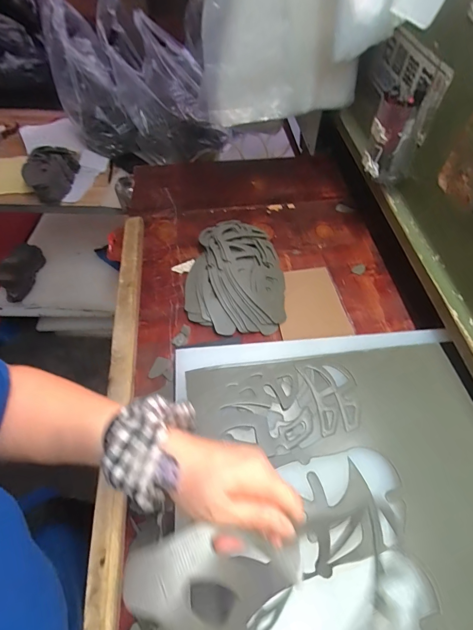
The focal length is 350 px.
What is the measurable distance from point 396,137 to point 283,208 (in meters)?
0.28

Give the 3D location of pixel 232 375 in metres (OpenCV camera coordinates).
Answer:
(-0.005, 0.082, 0.467)

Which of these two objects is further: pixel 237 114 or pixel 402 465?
pixel 237 114

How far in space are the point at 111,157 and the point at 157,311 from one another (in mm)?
848

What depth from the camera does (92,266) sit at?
145.6 cm

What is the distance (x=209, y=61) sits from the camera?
52.1 cm

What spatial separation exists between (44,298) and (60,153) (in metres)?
0.56

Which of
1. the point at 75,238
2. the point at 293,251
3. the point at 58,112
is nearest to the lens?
the point at 293,251

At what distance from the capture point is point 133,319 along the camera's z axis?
1.846 feet

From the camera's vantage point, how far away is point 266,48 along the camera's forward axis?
50.8 centimetres

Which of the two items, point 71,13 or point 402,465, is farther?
point 71,13

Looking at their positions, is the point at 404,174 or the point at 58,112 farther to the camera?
the point at 58,112

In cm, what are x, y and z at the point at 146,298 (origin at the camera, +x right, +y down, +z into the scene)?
(-15.6, -2.8, 60.2)

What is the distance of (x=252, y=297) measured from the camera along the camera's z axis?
0.57 meters

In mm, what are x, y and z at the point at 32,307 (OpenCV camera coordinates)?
(-795, -27, 1352)

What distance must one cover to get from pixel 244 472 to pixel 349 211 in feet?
2.07

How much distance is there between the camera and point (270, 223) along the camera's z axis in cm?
71.6

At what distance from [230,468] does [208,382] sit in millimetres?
205

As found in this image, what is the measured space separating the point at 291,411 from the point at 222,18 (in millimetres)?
537

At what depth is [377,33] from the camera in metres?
0.52

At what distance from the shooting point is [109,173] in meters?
1.14

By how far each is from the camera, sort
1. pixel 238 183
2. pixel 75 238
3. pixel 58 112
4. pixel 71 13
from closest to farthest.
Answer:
pixel 238 183, pixel 71 13, pixel 58 112, pixel 75 238

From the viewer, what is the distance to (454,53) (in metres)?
0.45
